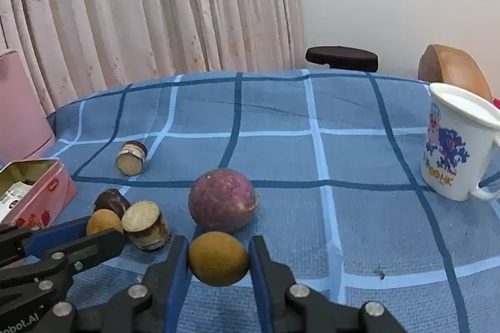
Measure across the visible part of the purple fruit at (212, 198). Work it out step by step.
Physical size ~ 4.9 cm
Edge pixels: (189, 196), (257, 203)
Apparent size = sqrt((257 - 189)**2 + (203 - 196)**2) = 68 px
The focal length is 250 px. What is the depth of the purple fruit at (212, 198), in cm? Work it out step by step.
Depth = focal length * physical size / apparent size = 250 * 4.9 / 68 = 18.0 cm
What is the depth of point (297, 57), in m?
2.12
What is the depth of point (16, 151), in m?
0.37
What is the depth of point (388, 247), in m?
0.15
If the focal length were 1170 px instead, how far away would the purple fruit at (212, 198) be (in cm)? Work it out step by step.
Depth = focal length * physical size / apparent size = 1170 * 4.9 / 68 = 84.3 cm
